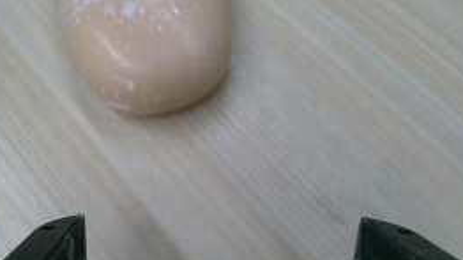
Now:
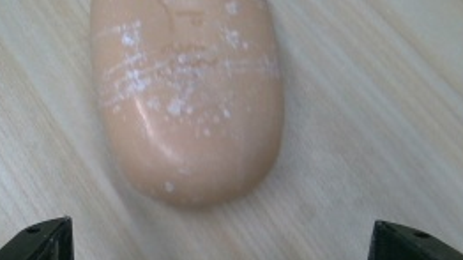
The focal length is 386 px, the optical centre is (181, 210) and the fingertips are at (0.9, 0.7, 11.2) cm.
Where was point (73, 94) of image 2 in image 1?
[40, 37]
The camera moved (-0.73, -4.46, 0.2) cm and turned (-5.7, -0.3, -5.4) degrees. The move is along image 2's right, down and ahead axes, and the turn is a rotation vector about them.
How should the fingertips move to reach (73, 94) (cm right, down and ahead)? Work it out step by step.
Same point in image 1: (40, 37)
Lens distortion: small
With the camera's turn undone = (40, 37) rotated by (5.7, 0.3, 5.4) degrees = (54, -24)
Shift in y = -24 - 94 = -118 px
Pixels from centre = -24 - 210 = -234 px
Depth = (focal length × move down - pixels from centre × move ahead) / shift = (386 × (-4.46) - (-234) × 0.2) / (-118) = (-1721.56 - (-46.8)) / (-118) = -1674.76 / (-118) = 14.2 cm
Right of the camera = (x - centre x) × depth / focal length = (73 - 181) × 14.2 / 386 = -4.0 cm
Down from the camera = (y - centre y) × depth / focal length = (94 - 210) × 14.2 / 386 = -4.3 cm
From the fingertips = (right, down, depth) - fingertips = (-4.0, -4.3, 14.2) - (0.9, 0.7, 11.2) = (-4.9, -5.0, 3.0) cm
If I closed now, would that point be between the fingertips? no
